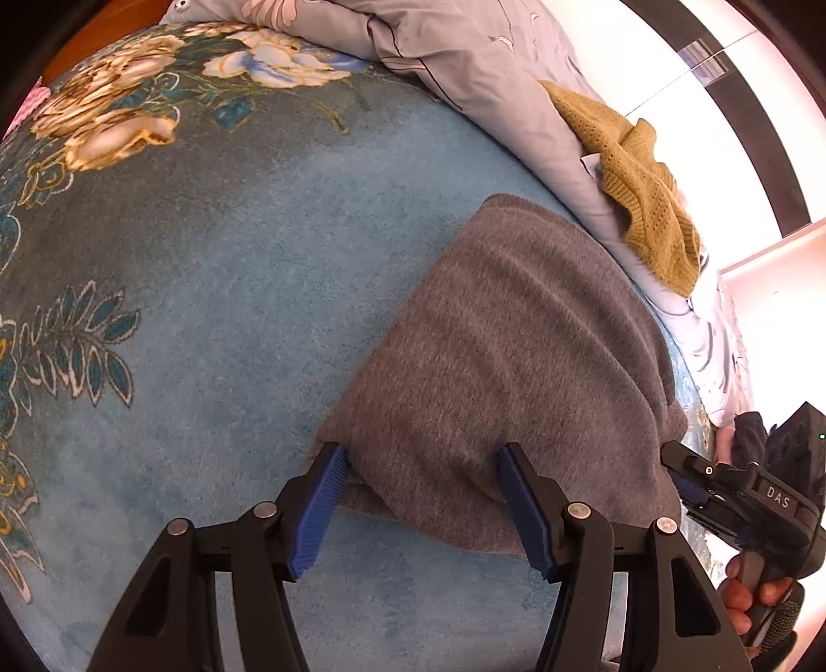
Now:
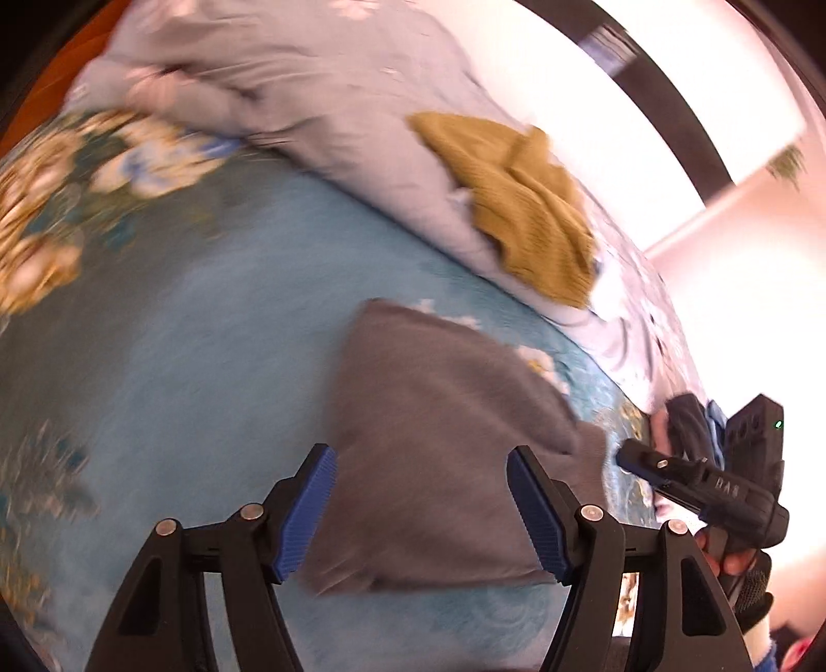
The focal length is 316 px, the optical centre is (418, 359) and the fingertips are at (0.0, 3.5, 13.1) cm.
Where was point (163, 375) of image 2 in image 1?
[265, 244]
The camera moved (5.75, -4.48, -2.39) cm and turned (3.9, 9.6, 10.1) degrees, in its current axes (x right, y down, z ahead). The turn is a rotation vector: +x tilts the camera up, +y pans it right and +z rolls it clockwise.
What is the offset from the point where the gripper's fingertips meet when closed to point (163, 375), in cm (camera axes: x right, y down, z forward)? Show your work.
In image 1: (265, 244)
Lens distortion: too large to triangulate
Depth by eye ≈ 15.8 cm
Right of the camera ≈ -16.8 cm
Down from the camera ≈ 1.0 cm
Offset = (right, down, depth) − fingertips = (-16.8, 1.0, 15.8) − (0.0, 3.5, 13.1) = (-16.8, -2.5, 2.7) cm
Between the fingers? no
